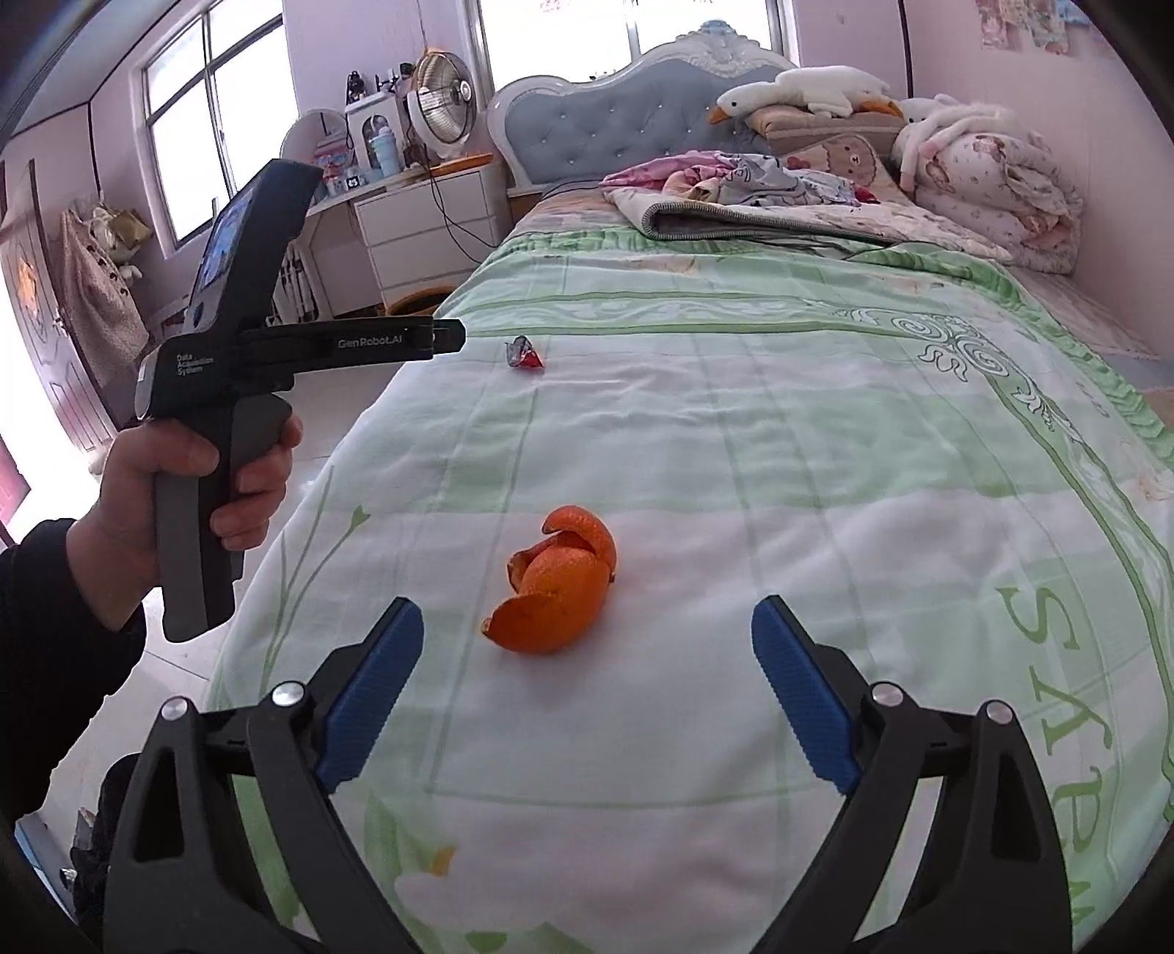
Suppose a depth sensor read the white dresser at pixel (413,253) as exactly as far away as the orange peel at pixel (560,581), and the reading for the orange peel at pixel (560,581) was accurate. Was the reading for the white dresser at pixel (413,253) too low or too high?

Too low.

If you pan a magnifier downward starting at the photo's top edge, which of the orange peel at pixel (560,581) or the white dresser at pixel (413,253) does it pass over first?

The white dresser.

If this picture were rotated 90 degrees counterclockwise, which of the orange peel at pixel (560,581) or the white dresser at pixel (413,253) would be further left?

The white dresser.

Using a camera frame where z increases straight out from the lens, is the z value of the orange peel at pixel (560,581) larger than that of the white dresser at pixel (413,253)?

No.

